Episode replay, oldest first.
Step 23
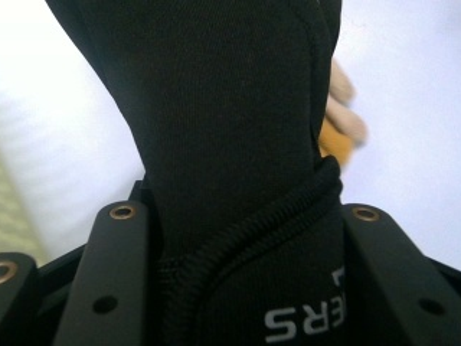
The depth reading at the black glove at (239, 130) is 70 mm.
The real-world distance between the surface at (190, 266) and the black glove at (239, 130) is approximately 31 mm.
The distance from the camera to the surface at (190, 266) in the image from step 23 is 65 mm.
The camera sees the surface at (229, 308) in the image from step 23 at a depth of 63 mm.
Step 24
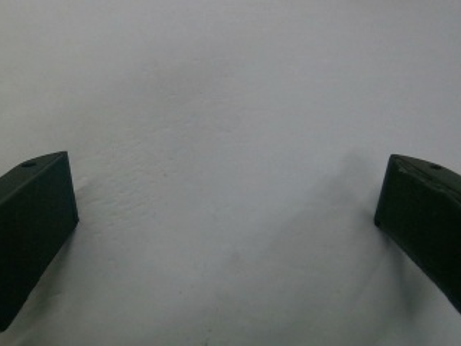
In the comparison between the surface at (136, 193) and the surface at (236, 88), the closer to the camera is the surface at (136, 193).
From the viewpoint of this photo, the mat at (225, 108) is 115 mm away.
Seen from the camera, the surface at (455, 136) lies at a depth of 121 mm.
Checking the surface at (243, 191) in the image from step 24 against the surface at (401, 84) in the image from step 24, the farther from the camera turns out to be the surface at (401, 84) in the image from step 24.
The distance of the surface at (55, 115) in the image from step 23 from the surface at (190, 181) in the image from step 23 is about 209 mm.
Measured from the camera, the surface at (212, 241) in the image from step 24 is 95 mm away.
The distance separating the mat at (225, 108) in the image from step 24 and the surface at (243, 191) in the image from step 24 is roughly 33 mm.
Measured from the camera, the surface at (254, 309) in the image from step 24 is 88 mm away.
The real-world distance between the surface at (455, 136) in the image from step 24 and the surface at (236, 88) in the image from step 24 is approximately 83 mm.
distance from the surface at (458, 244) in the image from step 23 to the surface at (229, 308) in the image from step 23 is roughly 212 mm
